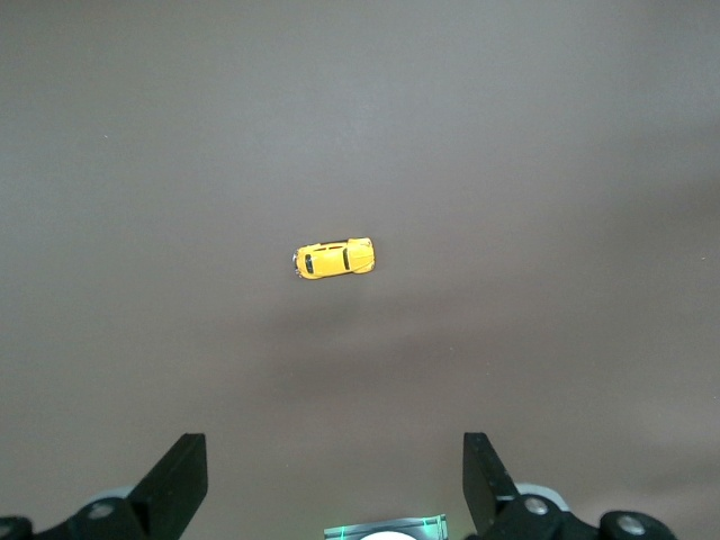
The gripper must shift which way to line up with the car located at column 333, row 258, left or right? It's left for the car located at column 333, row 258.
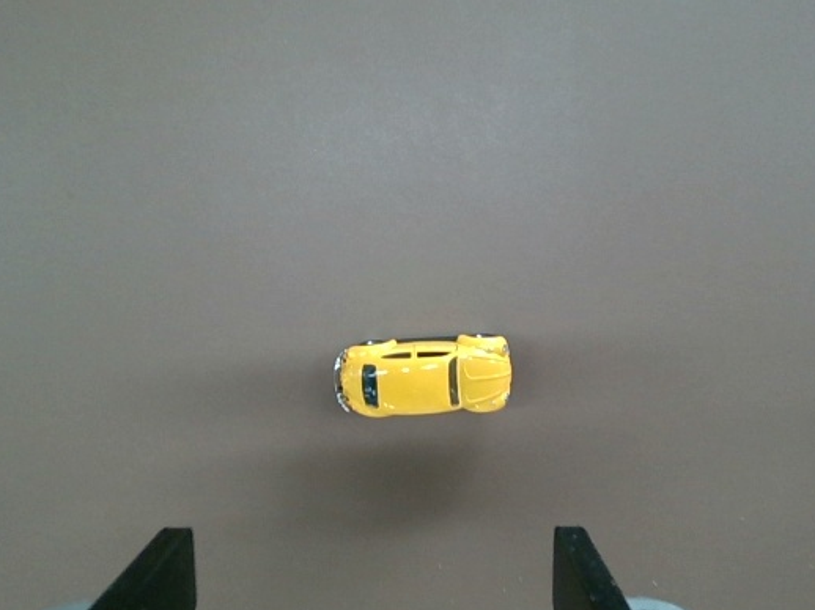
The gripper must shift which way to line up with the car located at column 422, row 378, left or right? It's right for the car located at column 422, row 378.
